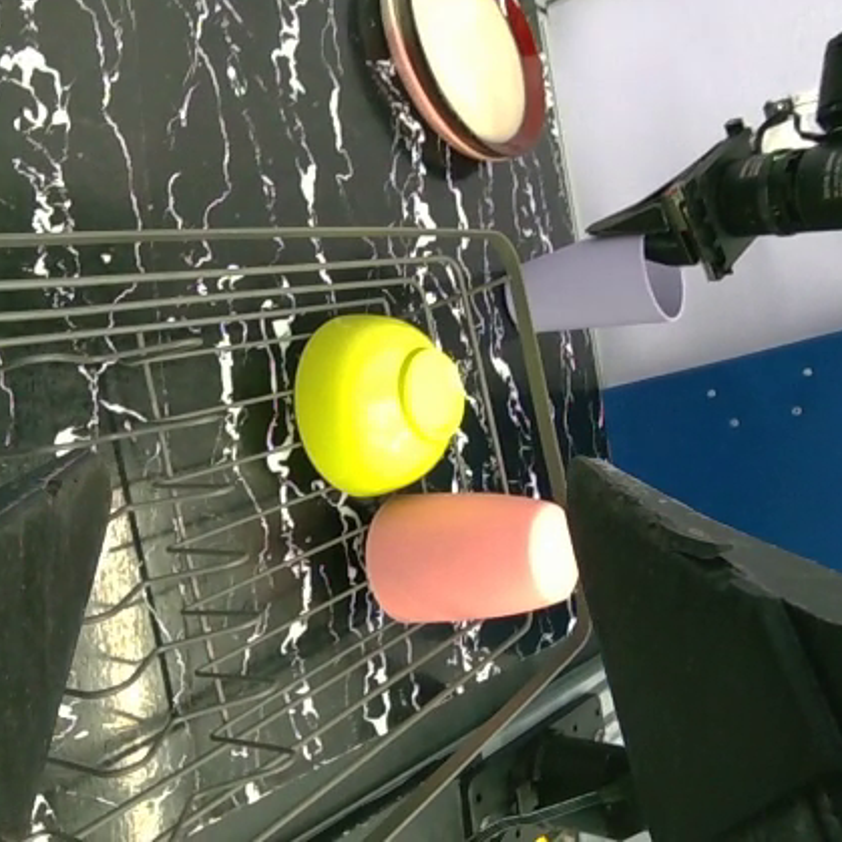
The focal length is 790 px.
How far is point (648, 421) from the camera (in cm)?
76.7
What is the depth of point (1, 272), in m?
0.36
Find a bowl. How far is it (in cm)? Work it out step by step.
Position in the image: (376, 390)
Opposite edges: (378, 316), (378, 495)
Apparent size = 495 - 316 = 179 px
Physical size ≈ 10.3 cm
Depth = focal length * physical size / apparent size = 790 * 10.3 / 179 = 45.5 cm
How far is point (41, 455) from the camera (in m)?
0.36
